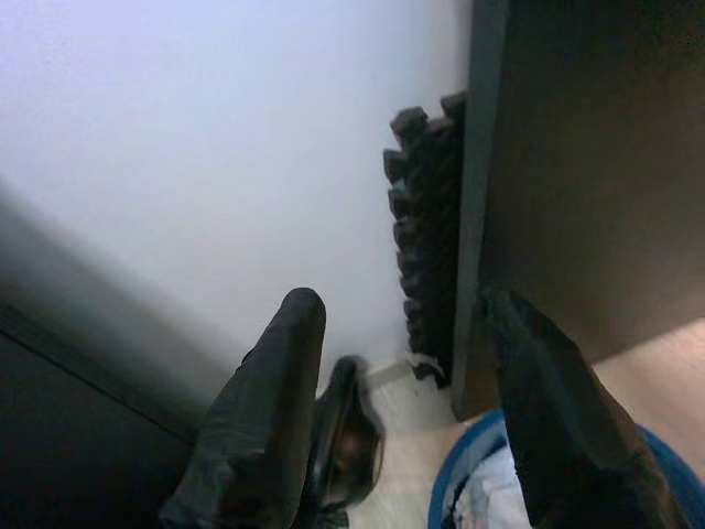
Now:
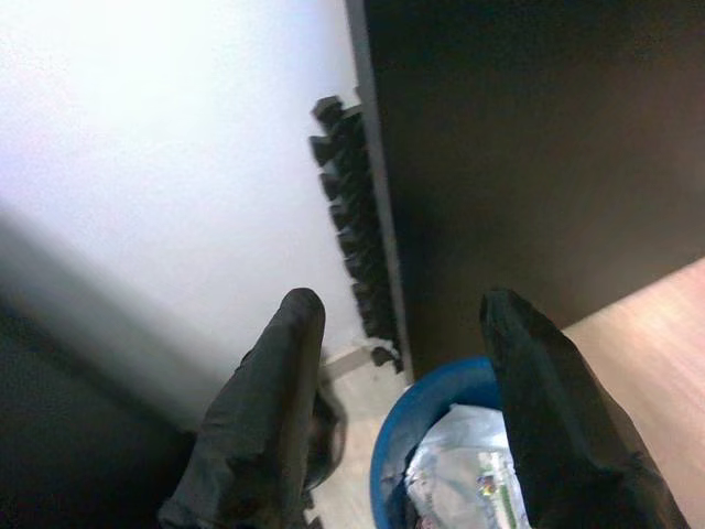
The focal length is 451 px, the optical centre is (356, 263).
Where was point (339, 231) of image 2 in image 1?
[400, 249]
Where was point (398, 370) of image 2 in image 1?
[440, 386]
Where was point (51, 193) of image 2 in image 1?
[97, 206]
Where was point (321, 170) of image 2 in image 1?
[390, 186]
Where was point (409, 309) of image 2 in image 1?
[473, 339]
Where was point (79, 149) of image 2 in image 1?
[131, 160]
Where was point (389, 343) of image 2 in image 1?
[435, 360]
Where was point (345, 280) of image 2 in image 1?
[397, 296]
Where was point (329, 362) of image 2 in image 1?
[370, 373]
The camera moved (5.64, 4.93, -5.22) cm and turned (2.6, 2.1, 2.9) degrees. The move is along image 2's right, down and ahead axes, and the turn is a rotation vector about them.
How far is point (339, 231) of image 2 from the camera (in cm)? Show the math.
Same point in image 1: (400, 249)
Lens distortion: small
Corrected for the turn = (400, 249) rotated by (-2.6, -2.1, -2.9) degrees = (383, 268)
Parallax in x = 383 - 339 = 44 px
Pixels from centre = 383 - 356 = 27 px
Depth = (focal length * move right - pixels from centre * move ahead) / parallax = (451 * 5.64 - 27 * (-5.22)) / 44 = (2543.64 - (-140.94)) / 44 = 2684.58 / 44 = 61.0 cm
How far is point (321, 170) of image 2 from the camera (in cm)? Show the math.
Same point in image 1: (390, 186)
Lens distortion: small
Corrected for the turn = (390, 186) rotated by (-2.6, -2.1, -2.9) degrees = (370, 206)
Parallax in x = 370 - 321 = 49 px
Pixels from centre = 370 - 356 = 14 px
Depth = (focal length * move right - pixels from centre * move ahead) / parallax = (451 * 5.64 - 14 * (-5.22)) / 49 = (2543.64 - (-73.08)) / 49 = 2616.72 / 49 = 53.4 cm
